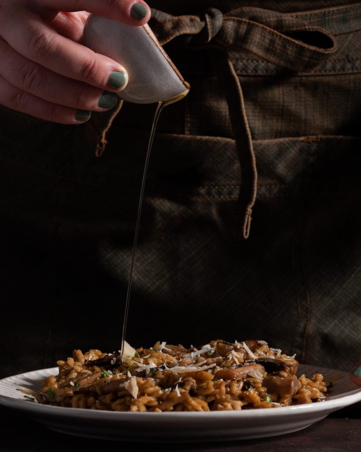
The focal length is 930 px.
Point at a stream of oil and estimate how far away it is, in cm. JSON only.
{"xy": [138, 215], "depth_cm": 70.0}
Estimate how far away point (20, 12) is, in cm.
64.4
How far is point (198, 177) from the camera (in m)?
0.838
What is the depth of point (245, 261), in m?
0.856
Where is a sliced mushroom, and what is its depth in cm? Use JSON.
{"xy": [238, 372], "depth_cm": 61.7}
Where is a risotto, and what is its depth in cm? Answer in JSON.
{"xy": [181, 378], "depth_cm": 61.4}
